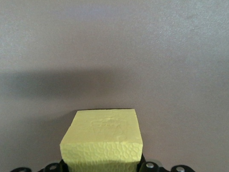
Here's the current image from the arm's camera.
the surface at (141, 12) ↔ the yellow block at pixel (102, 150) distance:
0.129 metres.
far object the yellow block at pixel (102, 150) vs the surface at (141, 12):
The surface at (141, 12).
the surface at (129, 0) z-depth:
0.158 metres.
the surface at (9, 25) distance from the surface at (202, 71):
0.204 metres.
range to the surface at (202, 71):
0.168 metres.
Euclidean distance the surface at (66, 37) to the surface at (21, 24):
0.047 metres.
